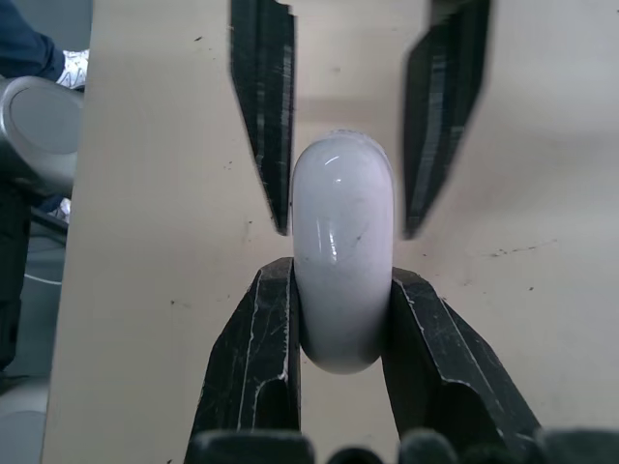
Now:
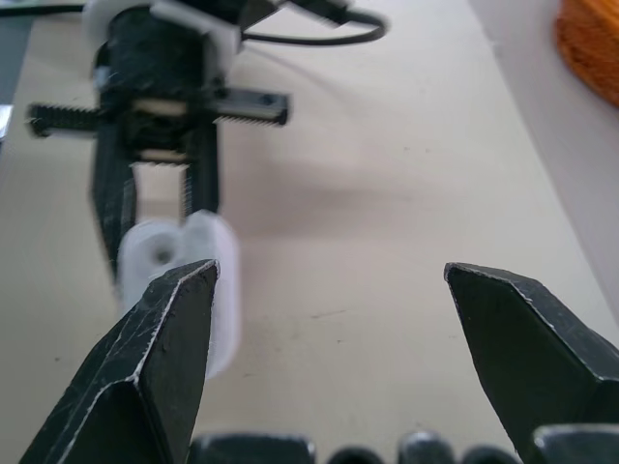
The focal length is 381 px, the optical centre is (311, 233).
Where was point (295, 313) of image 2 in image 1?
[472, 254]
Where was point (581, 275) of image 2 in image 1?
out of view
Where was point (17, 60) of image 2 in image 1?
out of view
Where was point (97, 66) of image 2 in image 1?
out of view
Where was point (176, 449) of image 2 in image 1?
on the gripper
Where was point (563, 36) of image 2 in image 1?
out of view
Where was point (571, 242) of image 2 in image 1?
out of view
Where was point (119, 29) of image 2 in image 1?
out of view
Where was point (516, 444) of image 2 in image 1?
on the gripper
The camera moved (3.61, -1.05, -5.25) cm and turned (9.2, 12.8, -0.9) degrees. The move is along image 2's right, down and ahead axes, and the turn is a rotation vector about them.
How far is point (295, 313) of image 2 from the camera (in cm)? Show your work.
Match in image 1: (472, 254)
Lens distortion: small
Corrected for the turn = (472, 254) rotated by (-9.2, -12.8, 0.9) degrees = (380, 315)
Shift in x = 380 - 295 = 85 px
Pixels from centre = 380 - 311 = 69 px
Depth = (focal length * move right - pixels from centre * move ahead) / shift = (381 * 3.61 - 69 * (-5.25)) / 85 = (1375.41 - (-362.25)) / 85 = 1737.66 / 85 = 20.4 cm
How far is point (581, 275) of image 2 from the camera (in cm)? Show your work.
Match in image 1: out of view, so can't triangulate
Depth by eye ≈ 25.9 cm
